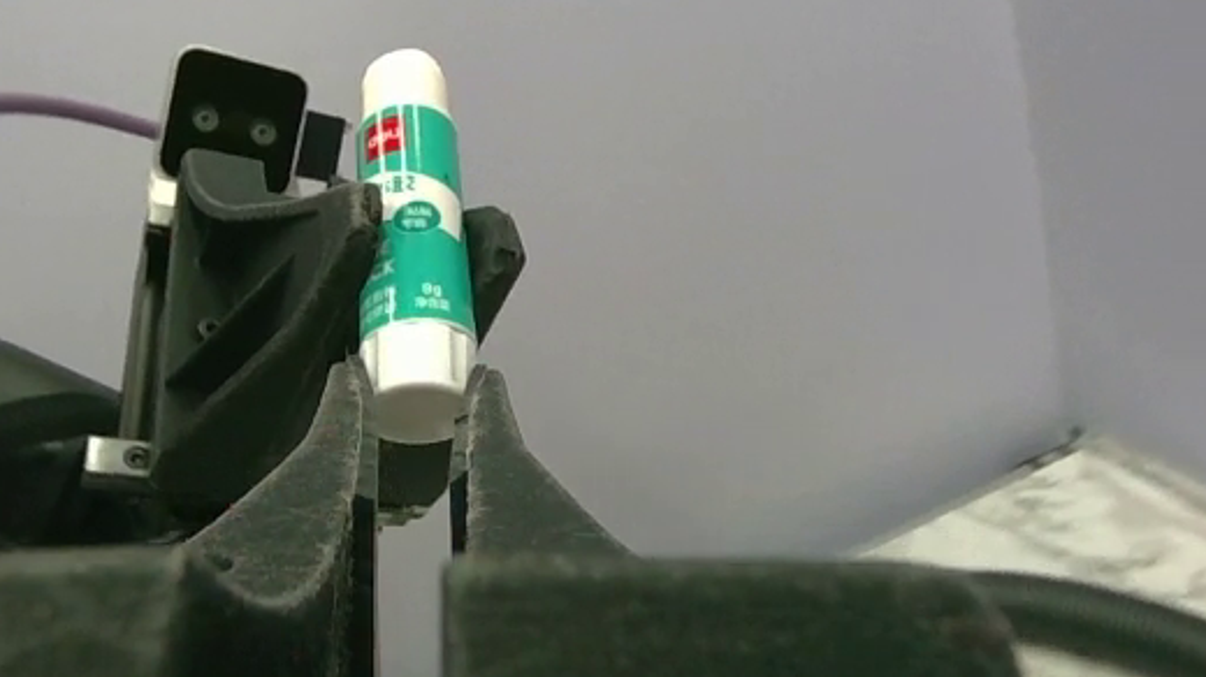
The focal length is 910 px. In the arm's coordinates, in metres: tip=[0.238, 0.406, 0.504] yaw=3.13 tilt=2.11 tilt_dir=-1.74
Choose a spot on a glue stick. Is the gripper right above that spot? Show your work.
Glue stick: pixel (416, 323)
Spot straight below the gripper: (437, 392)
Error right in the image ~ 0.000 m
Error up in the image ~ -0.001 m
Image right, in the arm's axes = (cos(yaw), sin(yaw)) = (cos(3.13), sin(3.13)) = (-1.000, 0.012)
Image up, in the arm's axes = (-sin(yaw), cos(yaw)) = (-0.012, -1.000)
Move = error right * image right + error up * image up = 0.000 * (-1.000, 0.012) + (-0.001) * (-0.012, -1.000) = (0.000, 0.001) m
Target = tip + move = (0.238, 0.406) + (0.000, 0.001) = (0.238, 0.407) m
Distance to move = sqrt(0.000**2 + 0.001**2) = 0.001 m
Lined up (within 0.02 m)? 0.001 < 0.02, so yes
